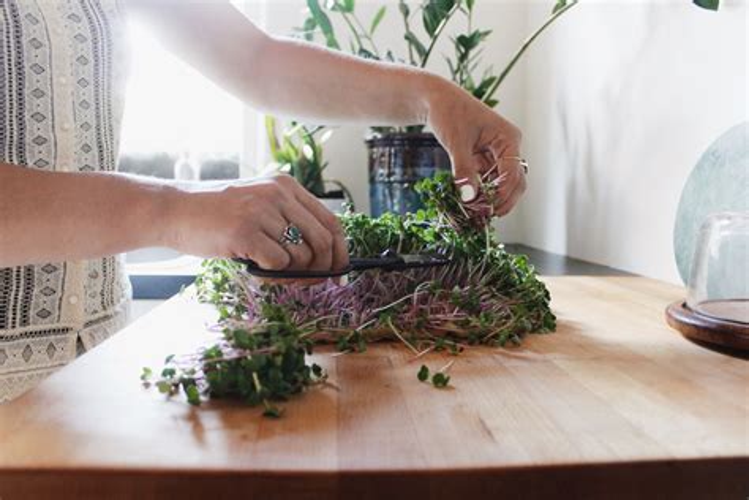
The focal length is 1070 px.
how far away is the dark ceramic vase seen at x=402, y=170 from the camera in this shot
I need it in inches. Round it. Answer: It's roughly 58 inches from the lens.
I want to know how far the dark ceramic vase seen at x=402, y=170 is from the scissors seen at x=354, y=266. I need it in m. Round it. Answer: Straight line: 0.62 metres.
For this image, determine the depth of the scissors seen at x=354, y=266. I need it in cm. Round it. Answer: It's 87 centimetres away.
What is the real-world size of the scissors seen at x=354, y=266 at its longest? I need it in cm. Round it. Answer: 17 centimetres.
